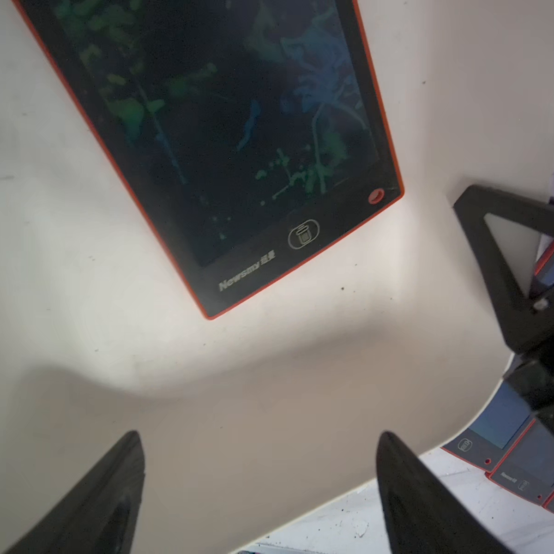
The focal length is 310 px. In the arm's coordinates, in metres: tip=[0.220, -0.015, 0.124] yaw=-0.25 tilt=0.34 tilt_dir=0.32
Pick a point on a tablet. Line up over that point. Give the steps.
Tablet: at (227, 95)
Going straight down, the gripper lands at: (220, 318)
Offset right in the image ≈ 0.007 m
Offset up in the image ≈ 0.108 m
Image right, in the arm's axes = (cos(yaw), sin(yaw)) = (cos(-0.25), sin(-0.25)) = (0.969, -0.247)
Image up, in the arm's axes = (-sin(yaw), cos(yaw)) = (0.247, 0.969)
Move = offset right × image right + offset up × image up = 0.007 × (0.969, -0.247) + 0.108 × (0.247, 0.969) = (0.033, 0.103) m
Target = tip + move = (0.220, -0.015) + (0.033, 0.103) = (0.253, 0.088) m
Distance to move = √(0.033² + 0.103²) = 0.108 m
Already lined up (within 0.02 m)? 0.108 ≥ 0.02, so no
